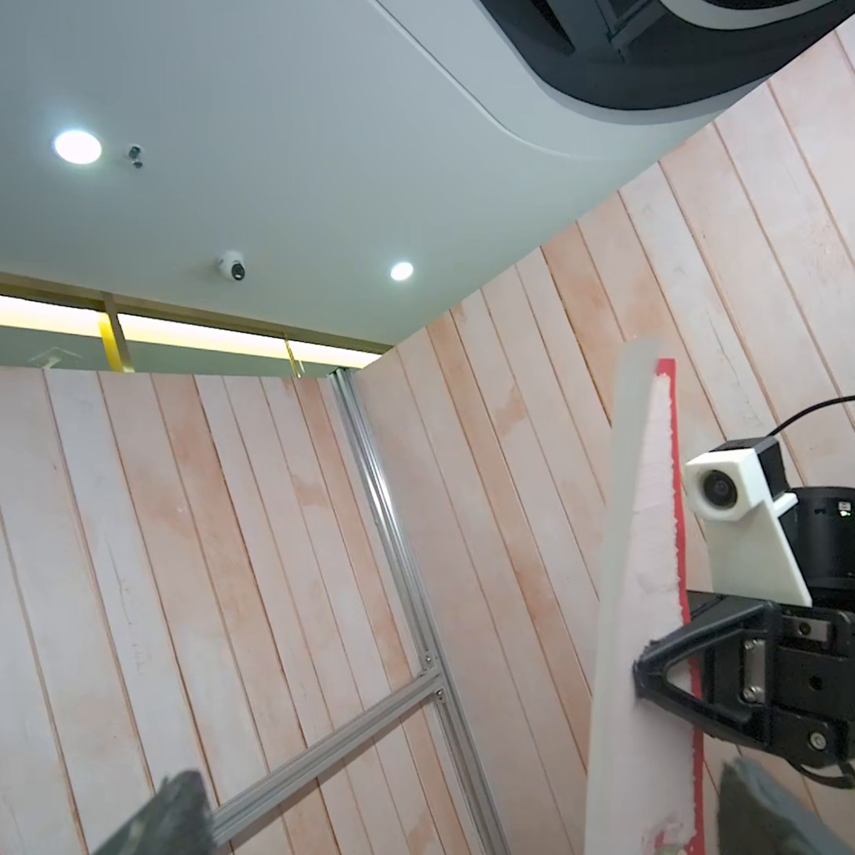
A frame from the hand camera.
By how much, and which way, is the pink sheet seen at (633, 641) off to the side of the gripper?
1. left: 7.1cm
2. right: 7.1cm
2
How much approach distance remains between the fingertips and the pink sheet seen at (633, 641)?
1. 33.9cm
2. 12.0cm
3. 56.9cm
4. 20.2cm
2
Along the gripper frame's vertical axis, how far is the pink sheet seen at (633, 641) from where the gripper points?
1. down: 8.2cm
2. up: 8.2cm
1
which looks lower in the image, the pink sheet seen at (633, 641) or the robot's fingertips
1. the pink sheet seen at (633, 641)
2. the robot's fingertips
2
